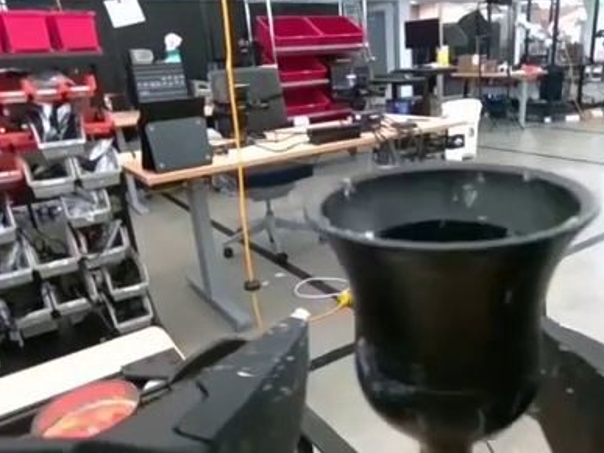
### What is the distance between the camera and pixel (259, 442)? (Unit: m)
0.075 m

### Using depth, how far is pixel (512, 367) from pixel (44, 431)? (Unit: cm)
40.5 cm

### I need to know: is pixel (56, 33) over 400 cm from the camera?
no

